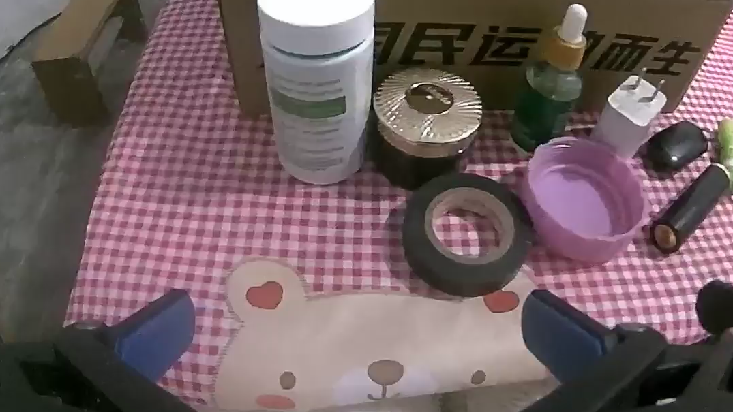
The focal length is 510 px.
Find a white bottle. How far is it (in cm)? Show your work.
Position in the image: (317, 73)
Edges: (265, 75), (371, 75)
Apparent size = 371 - 265 = 106 px
Physical size: about 4.6 cm
Distance from the camera = focal length * physical size / apparent size = 510 * 4.6 / 106 = 22.1 cm
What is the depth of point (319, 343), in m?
0.21
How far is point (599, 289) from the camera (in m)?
0.23
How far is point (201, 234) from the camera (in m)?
0.24
